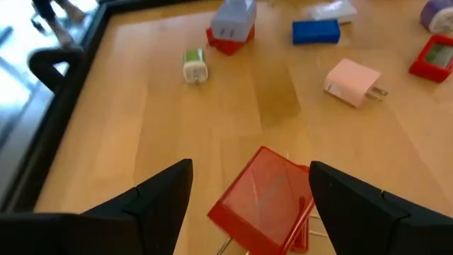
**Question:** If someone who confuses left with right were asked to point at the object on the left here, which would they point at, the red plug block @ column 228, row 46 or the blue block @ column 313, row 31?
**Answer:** The blue block.

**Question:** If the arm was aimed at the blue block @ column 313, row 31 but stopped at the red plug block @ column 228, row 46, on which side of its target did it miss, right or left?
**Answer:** Left.

